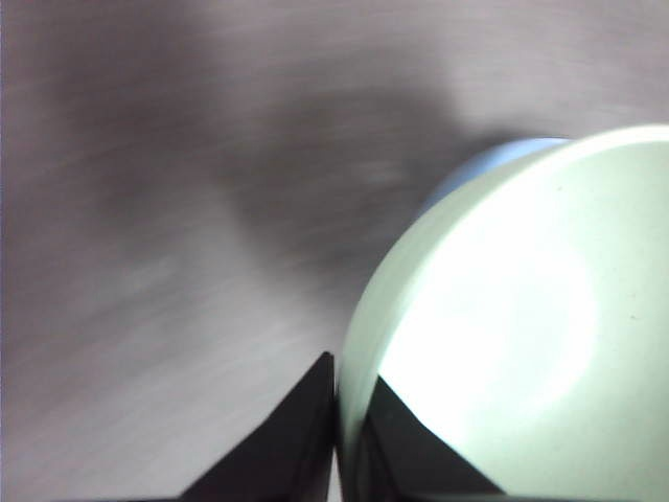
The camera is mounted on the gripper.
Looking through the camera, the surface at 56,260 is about 203 millimetres away.
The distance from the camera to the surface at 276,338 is 231 millimetres.
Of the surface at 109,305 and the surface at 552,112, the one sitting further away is the surface at 552,112.
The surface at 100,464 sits 203 millimetres from the camera.
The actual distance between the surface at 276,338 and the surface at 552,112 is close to 219 millimetres.
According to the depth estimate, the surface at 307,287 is 238 millimetres from the camera.
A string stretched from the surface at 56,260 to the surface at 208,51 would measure 118 millimetres.
